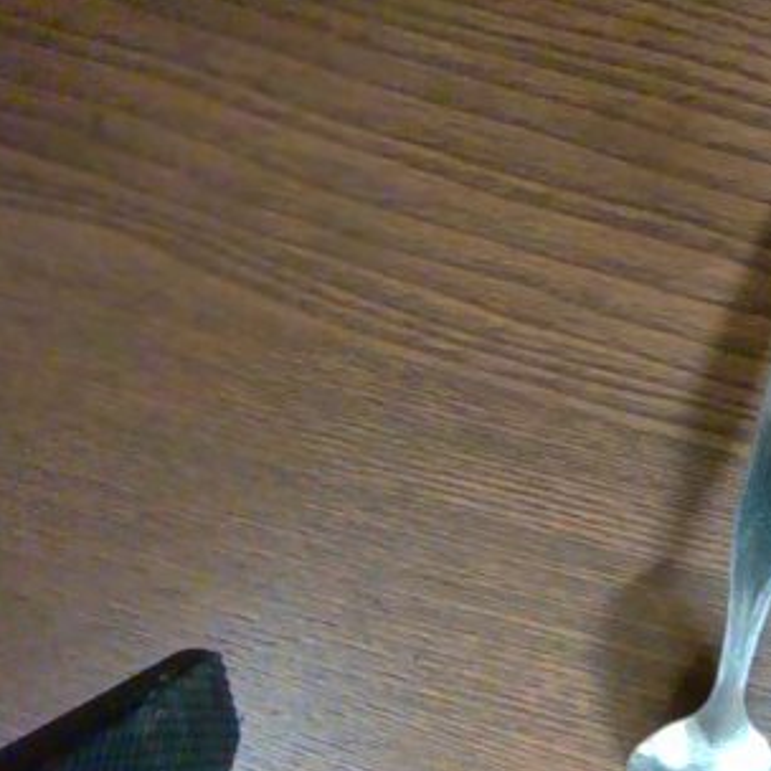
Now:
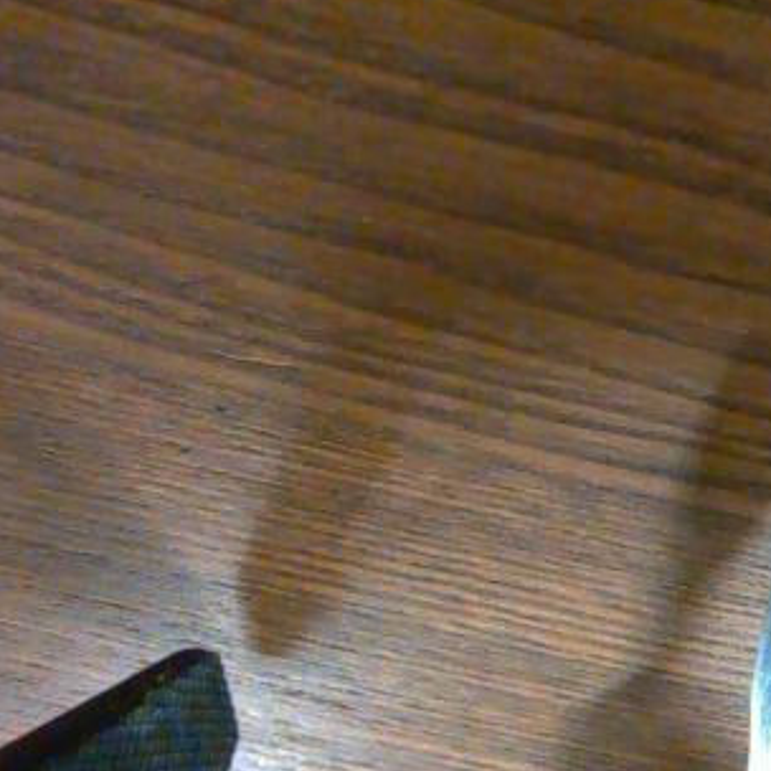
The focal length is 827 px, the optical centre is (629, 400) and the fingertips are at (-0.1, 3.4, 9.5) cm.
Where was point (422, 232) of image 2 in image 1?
[540, 270]
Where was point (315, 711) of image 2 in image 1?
[438, 590]
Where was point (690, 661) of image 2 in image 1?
[693, 554]
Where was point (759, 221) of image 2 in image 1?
[735, 267]
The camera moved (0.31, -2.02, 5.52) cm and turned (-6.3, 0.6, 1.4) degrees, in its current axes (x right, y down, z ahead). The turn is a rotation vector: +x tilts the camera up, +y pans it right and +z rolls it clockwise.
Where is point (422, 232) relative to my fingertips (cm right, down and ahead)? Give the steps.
Match in image 1: (540, 270)
Lens distortion: small
With the camera's turn undone = (540, 270) rotated by (6.3, -0.6, -1.4) degrees = (525, 177)
Disparity in x = 525 - 422 = 103 px
Pixels from centre = 525 - 629 = -104 px
Depth = (focal length · move right - pixels from centre · move ahead) / disparity = (827 · 0.31 - (-104) · 5.52) / 103 = (256.37 - (-574.08)) / 103 = 830.45 / 103 = 8.1 cm
Right of the camera = (x - centre x) · depth / focal length = (422 - 629) · 8.1 / 827 = -2.0 cm
Down from the camera = (y - centre y) · depth / focal length = (232 - 400) · 8.1 / 827 = -1.6 cm
From the fingertips = (right, down, depth) - fingertips = (-2.0, -1.6, 8.1) - (-0.1, 3.4, 9.5) = (-1.9, -5.0, -1.4) cm
Between the fingers? no
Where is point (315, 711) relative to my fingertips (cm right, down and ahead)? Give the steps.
Match in image 1: (438, 590)
Lens distortion: small
With the camera's turn undone = (438, 590) rotated by (6.3, -0.6, -1.4) degrees = (436, 501)
Disparity in y = 501 - 711 = -210 px
Pixels from centre = 501 - 400 = 101 px
Depth = (focal length · move down - pixels from centre · move ahead) / disparity = (827 · (-2.02) - 101 · 5.52) / (-210) = (-1670.54 - 557.52) / (-210) = -2228.06 / (-210) = 10.6 cm
Right of the camera = (x - centre x) · depth / focal length = (315 - 629) · 10.6 / 827 = -4.0 cm
Down from the camera = (y - centre y) · depth / focal length = (711 - 400) · 10.6 / 827 = 4.0 cm
From the fingertips = (right, down, depth) - fingertips = (-4.0, 4.0, 10.6) - (-0.1, 3.4, 9.5) = (-3.9, 0.6, 1.1) cm
Between the fingers? maybe
